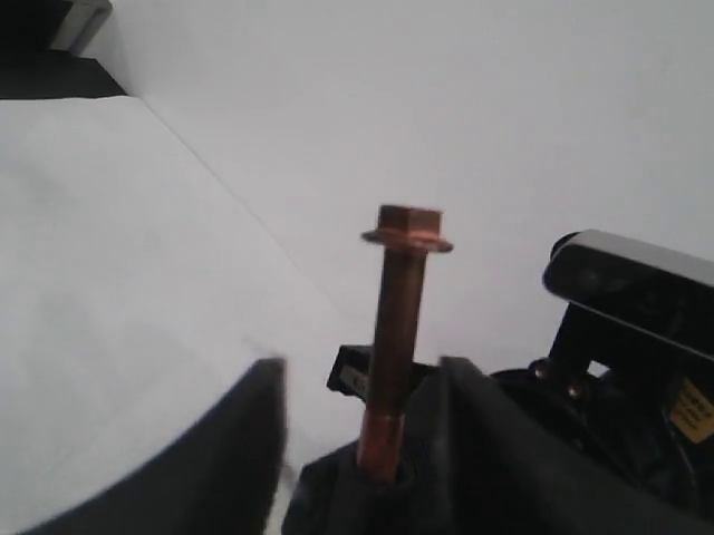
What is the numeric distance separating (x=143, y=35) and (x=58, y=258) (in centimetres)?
34.6

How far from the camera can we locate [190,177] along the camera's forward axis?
2.170 feet

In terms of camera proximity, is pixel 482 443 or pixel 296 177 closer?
pixel 482 443

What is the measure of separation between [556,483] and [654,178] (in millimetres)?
556

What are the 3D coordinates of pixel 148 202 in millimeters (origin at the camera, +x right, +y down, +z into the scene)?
(-217, -43, 575)

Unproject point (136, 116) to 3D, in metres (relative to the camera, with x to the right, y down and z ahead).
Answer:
(-0.265, -0.153, 0.665)

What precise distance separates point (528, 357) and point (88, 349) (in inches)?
18.00

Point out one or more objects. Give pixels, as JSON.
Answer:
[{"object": "bolt", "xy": [401, 323]}]

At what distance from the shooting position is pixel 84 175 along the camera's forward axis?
53.1 centimetres

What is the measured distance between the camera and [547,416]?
17.1 cm

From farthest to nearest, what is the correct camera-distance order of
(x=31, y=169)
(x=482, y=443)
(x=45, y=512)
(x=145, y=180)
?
(x=145, y=180) > (x=31, y=169) > (x=45, y=512) > (x=482, y=443)

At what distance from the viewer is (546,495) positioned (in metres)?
0.068

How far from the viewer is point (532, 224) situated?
595 mm

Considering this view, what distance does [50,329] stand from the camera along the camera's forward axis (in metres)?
0.403

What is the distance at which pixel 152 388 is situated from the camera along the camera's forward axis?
1.426 feet

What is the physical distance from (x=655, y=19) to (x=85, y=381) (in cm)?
57.2

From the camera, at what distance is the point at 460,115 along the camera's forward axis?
1.926ft

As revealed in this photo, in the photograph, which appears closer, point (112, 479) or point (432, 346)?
point (112, 479)
